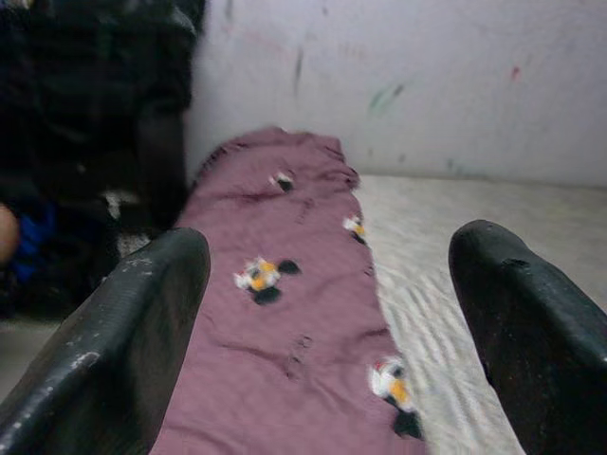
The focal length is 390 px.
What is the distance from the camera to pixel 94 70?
86.4 centimetres

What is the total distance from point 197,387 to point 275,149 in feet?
2.733

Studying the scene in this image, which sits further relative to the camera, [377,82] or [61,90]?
[377,82]

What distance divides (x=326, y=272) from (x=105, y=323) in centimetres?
73.1

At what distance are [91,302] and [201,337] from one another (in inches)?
23.22

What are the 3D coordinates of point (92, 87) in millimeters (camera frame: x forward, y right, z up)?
(875, -496, 322)

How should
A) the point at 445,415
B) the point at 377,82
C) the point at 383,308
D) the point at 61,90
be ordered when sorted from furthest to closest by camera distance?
the point at 377,82 > the point at 61,90 > the point at 383,308 > the point at 445,415

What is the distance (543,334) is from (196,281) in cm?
7.3

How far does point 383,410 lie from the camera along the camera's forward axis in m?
0.507

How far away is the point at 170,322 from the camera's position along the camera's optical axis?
0.249 feet

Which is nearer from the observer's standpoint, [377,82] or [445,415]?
[445,415]

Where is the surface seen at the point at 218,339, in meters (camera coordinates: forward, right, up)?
(0.612, -0.144, -0.178)

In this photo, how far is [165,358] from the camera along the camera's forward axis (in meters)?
0.074

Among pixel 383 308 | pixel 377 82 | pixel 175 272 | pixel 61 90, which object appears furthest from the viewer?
pixel 377 82

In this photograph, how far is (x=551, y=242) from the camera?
101.0 centimetres

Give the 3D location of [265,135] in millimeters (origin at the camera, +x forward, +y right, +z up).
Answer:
(1257, -143, 303)

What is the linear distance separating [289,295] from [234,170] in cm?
52.5

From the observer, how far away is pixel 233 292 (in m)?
0.721

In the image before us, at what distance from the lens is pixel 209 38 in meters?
1.179

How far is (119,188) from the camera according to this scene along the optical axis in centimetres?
101.7

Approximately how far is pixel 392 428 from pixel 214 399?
233 mm

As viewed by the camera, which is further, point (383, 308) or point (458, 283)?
point (383, 308)

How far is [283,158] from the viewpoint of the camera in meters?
1.184
